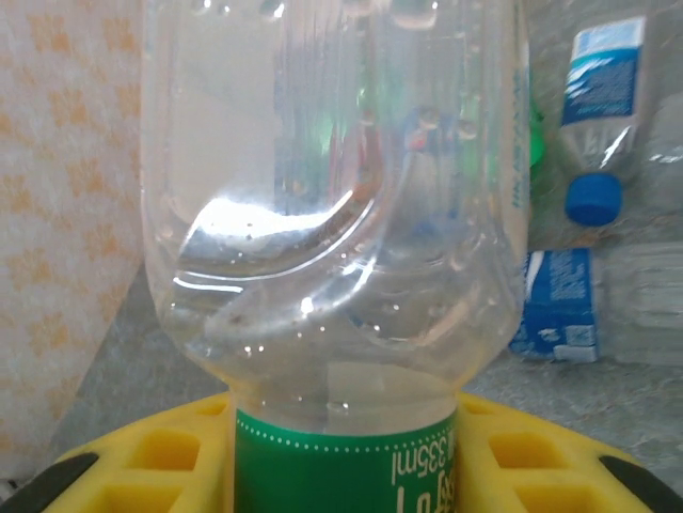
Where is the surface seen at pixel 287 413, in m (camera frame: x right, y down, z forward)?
(-0.009, 0.023, 0.061)

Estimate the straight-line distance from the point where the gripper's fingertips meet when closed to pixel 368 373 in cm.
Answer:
3.7

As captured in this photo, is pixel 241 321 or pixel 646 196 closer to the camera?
pixel 241 321

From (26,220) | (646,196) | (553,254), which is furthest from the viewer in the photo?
(26,220)

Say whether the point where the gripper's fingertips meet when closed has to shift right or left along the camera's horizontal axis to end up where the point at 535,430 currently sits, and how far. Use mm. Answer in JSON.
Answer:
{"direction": "right", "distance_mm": 32}

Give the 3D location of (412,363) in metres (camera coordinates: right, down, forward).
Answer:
(0.010, 0.017, 0.063)

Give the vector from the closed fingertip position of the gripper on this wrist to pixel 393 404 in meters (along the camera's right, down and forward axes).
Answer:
(0.006, -0.013, -0.033)

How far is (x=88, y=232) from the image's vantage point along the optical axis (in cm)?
58.9

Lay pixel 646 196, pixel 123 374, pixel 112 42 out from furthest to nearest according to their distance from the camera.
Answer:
pixel 112 42, pixel 123 374, pixel 646 196

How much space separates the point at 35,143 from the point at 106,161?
0.289ft

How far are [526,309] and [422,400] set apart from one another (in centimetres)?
18.2

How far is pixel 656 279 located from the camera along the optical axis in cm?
19.9

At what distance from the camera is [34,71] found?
20.89 inches

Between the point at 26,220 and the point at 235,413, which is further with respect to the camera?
the point at 26,220

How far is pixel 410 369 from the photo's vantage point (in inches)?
2.47

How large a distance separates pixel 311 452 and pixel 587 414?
0.239 metres

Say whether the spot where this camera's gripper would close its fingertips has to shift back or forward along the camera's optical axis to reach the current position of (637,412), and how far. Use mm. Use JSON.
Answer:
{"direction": "forward", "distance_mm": 133}

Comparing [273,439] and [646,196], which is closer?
[273,439]

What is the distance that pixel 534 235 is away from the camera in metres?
0.303

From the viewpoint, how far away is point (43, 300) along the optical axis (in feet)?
1.793

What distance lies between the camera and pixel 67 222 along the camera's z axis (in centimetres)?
56.7

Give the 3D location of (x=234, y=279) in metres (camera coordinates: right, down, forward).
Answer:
(-0.017, 0.004, 0.064)

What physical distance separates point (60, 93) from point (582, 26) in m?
0.623

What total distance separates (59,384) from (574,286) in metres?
0.639

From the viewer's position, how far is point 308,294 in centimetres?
6.2

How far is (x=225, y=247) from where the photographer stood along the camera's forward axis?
6.4 cm

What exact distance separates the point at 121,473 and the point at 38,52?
0.665 meters
